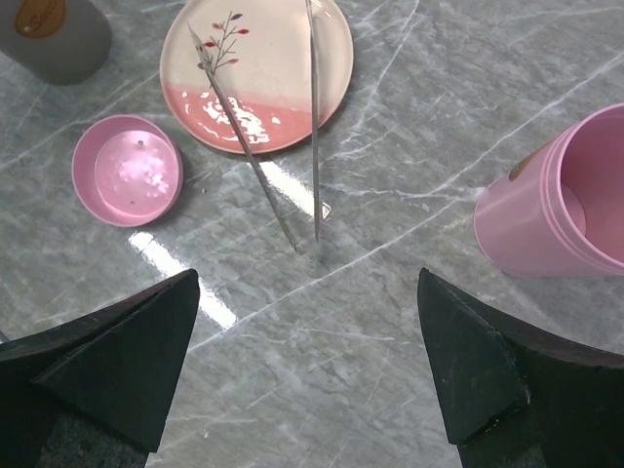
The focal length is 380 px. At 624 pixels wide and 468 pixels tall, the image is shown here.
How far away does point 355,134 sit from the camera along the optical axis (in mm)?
402

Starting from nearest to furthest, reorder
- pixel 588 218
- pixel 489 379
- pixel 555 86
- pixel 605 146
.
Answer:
1. pixel 489 379
2. pixel 605 146
3. pixel 588 218
4. pixel 555 86

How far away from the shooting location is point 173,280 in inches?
5.21

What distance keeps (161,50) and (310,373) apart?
390 mm

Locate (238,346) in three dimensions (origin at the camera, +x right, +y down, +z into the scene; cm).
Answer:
(-8.1, 11.5, 38.4)

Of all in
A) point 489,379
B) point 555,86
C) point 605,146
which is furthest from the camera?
point 555,86

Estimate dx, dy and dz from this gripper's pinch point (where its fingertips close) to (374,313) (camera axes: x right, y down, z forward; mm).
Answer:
(60, 62, 229)

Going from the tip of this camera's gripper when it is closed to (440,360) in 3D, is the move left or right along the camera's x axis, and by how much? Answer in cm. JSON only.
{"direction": "right", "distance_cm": 4.4}

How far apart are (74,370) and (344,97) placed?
38.2 cm

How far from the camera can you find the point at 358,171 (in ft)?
1.30

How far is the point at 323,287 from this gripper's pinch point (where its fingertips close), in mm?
239

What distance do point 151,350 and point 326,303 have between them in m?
0.28

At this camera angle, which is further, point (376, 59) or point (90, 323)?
point (376, 59)

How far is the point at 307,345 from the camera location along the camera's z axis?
37.9cm

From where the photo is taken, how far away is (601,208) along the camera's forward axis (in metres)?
0.35

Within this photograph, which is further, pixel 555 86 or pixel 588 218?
pixel 555 86

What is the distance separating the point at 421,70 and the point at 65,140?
40.1cm

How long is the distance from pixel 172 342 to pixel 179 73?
1.236 feet

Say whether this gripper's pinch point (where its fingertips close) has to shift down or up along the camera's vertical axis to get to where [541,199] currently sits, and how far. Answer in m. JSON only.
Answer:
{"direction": "up", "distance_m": 0.040}

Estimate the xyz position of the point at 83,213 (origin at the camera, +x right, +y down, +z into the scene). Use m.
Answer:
(-0.257, -0.021, 0.415)

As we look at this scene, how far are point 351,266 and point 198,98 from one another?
0.24 m

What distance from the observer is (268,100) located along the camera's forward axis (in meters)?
0.41

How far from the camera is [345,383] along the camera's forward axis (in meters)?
0.37

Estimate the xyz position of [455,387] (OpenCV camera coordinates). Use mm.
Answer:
(38, 43, 107)

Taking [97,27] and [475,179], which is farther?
[97,27]

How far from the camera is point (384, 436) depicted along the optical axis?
0.36 meters

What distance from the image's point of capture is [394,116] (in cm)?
40.2
